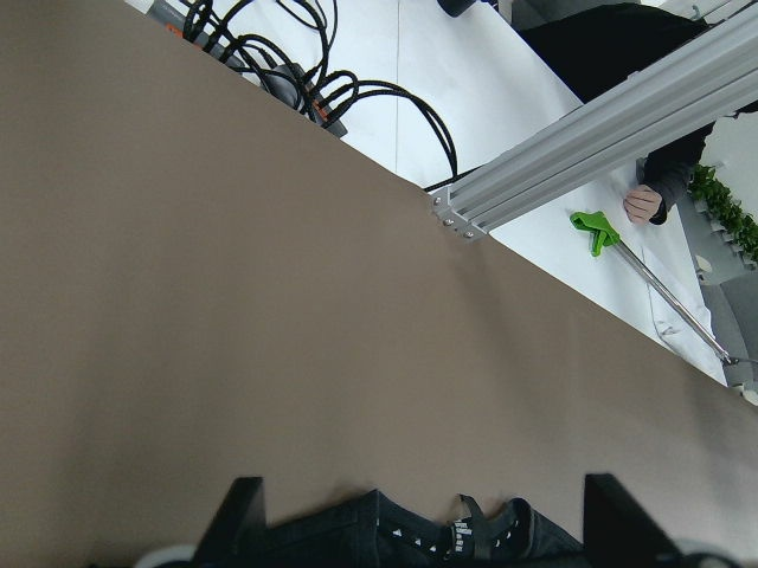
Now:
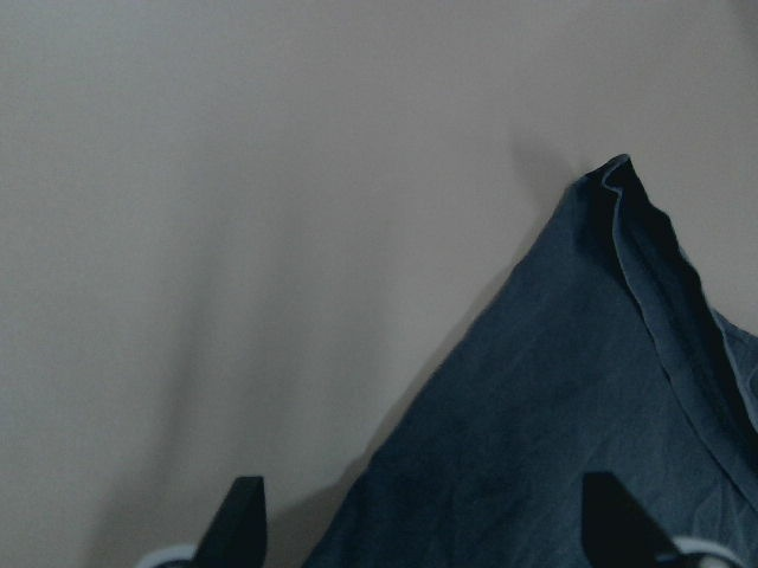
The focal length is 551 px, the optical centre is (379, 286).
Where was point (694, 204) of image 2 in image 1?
[425, 465]
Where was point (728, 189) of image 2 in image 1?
[464, 437]
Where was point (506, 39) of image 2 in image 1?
[215, 346]
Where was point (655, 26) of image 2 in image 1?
[394, 287]
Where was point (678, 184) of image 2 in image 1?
[407, 449]
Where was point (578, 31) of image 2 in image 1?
[305, 314]
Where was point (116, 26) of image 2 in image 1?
out of view
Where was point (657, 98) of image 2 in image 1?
[391, 361]
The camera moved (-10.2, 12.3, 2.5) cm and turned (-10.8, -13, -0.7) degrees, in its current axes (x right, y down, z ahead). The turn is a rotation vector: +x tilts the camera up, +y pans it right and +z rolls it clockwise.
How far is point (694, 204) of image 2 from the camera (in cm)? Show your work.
Match in image 1: (425, 465)
Lens distortion: small
With the camera's turn undone = (425, 465) rotated by (10.8, 13, 0.7) degrees = (549, 362)
Parallax in y = 362 - 204 = 158 px
Pixels from centre = 362 - 286 = 76 px
Depth = (focal length · move down - pixels from centre · move ahead) / parallax = (551 · 12.3 - 76 · 2.5) / 158 = (6777.3 - 190) / 158 = 6587.3 / 158 = 41.7 cm
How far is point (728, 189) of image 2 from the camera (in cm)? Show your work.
Match in image 1: (464, 437)
Lens distortion: small
With the camera's turn undone = (464, 437) rotated by (10.8, 13, 0.7) degrees = (593, 337)
Parallax in y = 337 - 189 = 148 px
Pixels from centre = 337 - 286 = 51 px
Depth = (focal length · move down - pixels from centre · move ahead) / parallax = (551 · 12.3 - 51 · 2.5) / 148 = (6777.3 - 127.5) / 148 = 6649.8 / 148 = 44.9 cm
